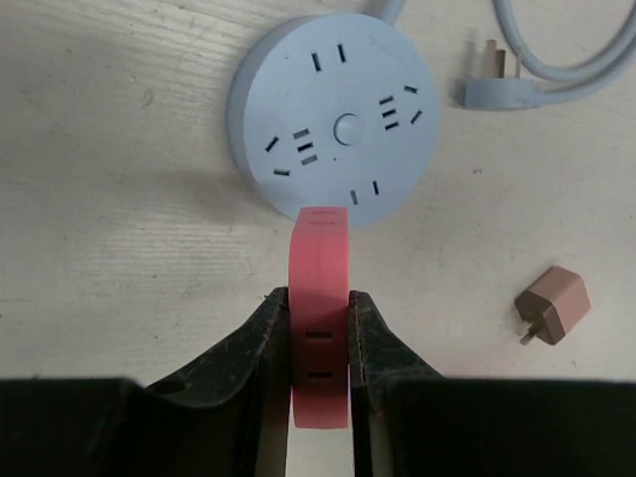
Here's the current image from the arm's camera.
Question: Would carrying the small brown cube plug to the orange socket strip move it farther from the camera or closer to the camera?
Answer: Closer

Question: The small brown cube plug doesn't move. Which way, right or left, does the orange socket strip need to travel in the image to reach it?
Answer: Right

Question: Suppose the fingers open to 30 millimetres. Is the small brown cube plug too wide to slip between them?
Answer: Yes

